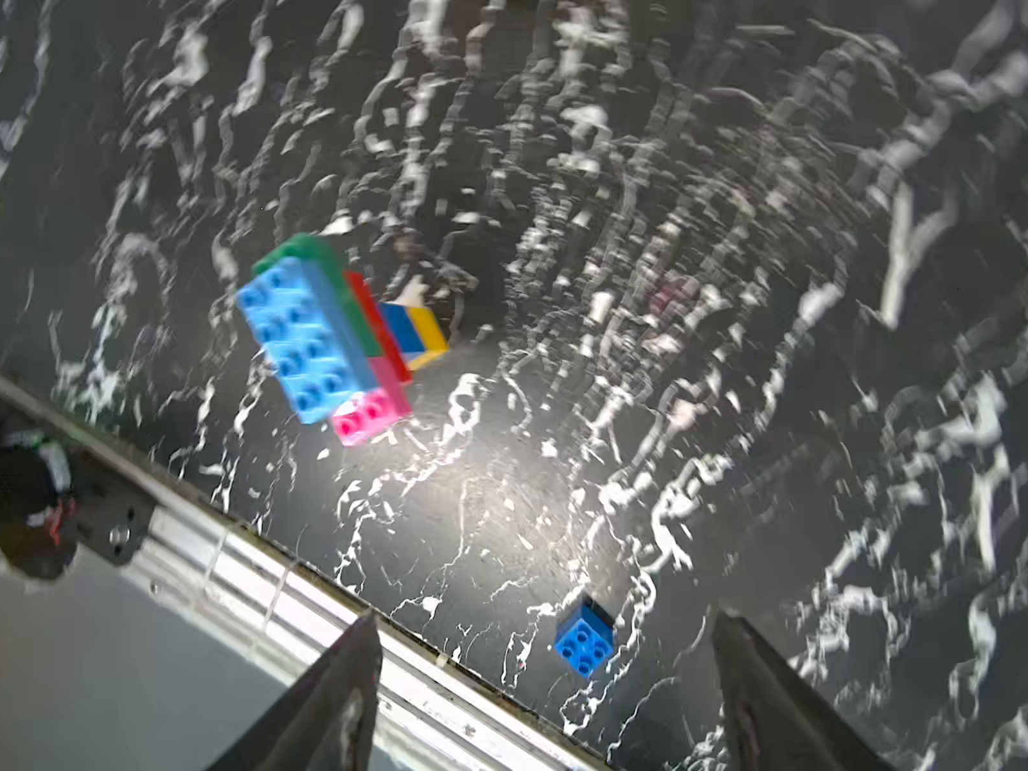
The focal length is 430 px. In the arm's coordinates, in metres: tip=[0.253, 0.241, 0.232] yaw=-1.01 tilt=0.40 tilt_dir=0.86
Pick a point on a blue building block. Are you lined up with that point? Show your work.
Blue building block: pixel (287, 301)
Going straight down, the gripper lands at: (592, 437)
Offset right in the picture ≈ -0.130 m
Offset up in the picture ≈ 0.079 m
Picture right, in the arm's axes = (cos(yaw), sin(yaw)) = (cos(-1.01), sin(-1.01)) = (0.532, -0.847)
Picture up, in the arm's axes = (-sin(yaw), cos(yaw)) = (0.847, 0.532)
Move = offset right × picture right + offset up × picture up = -0.130 × (0.532, -0.847) + 0.079 × (0.847, 0.532) = (-0.002, 0.152) m
Target = tip + move = (0.253, 0.241) + (-0.002, 0.152) = (0.251, 0.393) m
Distance to move = √((-0.002)² + 0.152²) = 0.152 m
Lined up (within 0.02 m)? 0.152 ≥ 0.02, so no
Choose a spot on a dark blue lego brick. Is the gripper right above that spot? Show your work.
Dark blue lego brick: pixel (403, 330)
Going straight down, the gripper lands at: (592, 437)
Offset right in the picture ≈ -0.114 m
Offset up in the picture ≈ 0.070 m
Picture right, in the arm's axes = (cos(yaw), sin(yaw)) = (cos(-1.01), sin(-1.01)) = (0.532, -0.847)
Picture up, in the arm's axes = (-sin(yaw), cos(yaw)) = (0.847, 0.532)
Move = offset right × picture right + offset up × picture up = -0.114 × (0.532, -0.847) + 0.070 × (0.847, 0.532) = (-0.001, 0.134) m
Target = tip + move = (0.253, 0.241) + (-0.001, 0.134) = (0.252, 0.375) m
Distance to move = √((-0.001)² + 0.134²) = 0.134 m
Lined up (within 0.02 m)? 0.134 ≥ 0.02, so no
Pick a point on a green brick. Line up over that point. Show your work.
Green brick: pixel (304, 247)
Going straight down, the gripper lands at: (592, 437)
Offset right in the picture ≈ -0.135 m
Offset up in the picture ≈ 0.105 m
Picture right, in the arm's axes = (cos(yaw), sin(yaw)) = (cos(-1.01), sin(-1.01)) = (0.532, -0.847)
Picture up, in the arm's axes = (-sin(yaw), cos(yaw)) = (0.847, 0.532)
Move = offset right × picture right + offset up × picture up = -0.135 × (0.532, -0.847) + 0.105 × (0.847, 0.532) = (0.017, 0.170) m
Target = tip + move = (0.253, 0.241) + (0.017, 0.170) = (0.270, 0.411) m
Distance to move = √(0.017² + 0.170²) = 0.171 m
Lined up before moving (within 0.02 m)? 0.171 ≥ 0.02, so no
